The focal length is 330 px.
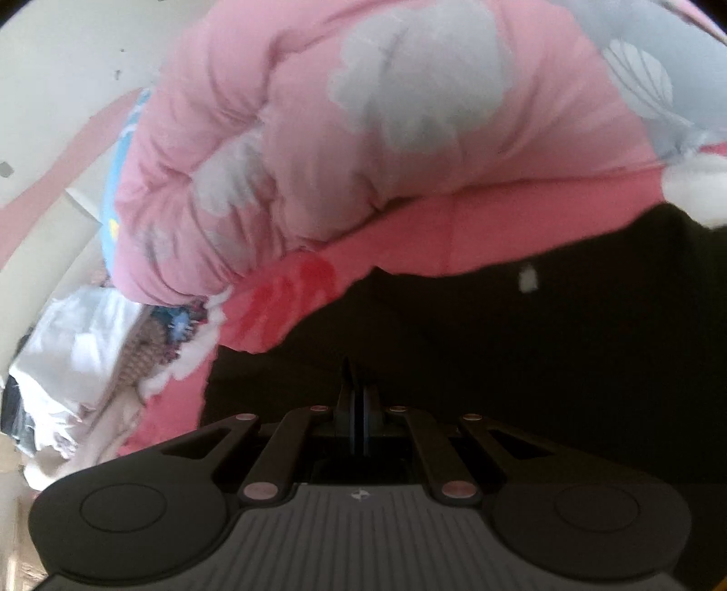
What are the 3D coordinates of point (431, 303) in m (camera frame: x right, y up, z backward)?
(0.040, 0.006, -0.191)

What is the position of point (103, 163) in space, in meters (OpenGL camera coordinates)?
(-0.834, 0.487, -0.801)

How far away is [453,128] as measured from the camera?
6.15 inches

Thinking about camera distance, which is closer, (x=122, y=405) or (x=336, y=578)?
(x=336, y=578)

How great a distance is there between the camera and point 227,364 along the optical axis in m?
0.223

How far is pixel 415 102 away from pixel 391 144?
2.9 cm

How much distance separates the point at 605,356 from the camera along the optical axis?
0.117m

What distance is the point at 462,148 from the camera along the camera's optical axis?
0.169 meters

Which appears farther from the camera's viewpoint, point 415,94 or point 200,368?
point 200,368

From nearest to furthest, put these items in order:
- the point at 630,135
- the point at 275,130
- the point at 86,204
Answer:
the point at 630,135
the point at 275,130
the point at 86,204

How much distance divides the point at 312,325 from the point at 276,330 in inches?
2.12

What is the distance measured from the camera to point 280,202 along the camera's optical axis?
266mm

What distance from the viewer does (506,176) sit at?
0.622 feet

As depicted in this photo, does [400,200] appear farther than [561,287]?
Yes

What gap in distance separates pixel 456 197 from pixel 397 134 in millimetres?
81

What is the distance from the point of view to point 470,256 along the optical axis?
0.651ft

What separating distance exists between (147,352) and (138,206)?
0.205m

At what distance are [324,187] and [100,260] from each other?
943 mm

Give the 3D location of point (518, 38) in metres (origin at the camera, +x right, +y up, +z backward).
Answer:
(0.076, 0.133, -0.112)

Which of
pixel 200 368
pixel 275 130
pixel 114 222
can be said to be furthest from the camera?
pixel 114 222

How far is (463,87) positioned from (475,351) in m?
0.131

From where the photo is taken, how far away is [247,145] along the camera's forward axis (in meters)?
0.244

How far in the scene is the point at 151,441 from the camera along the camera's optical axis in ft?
0.935
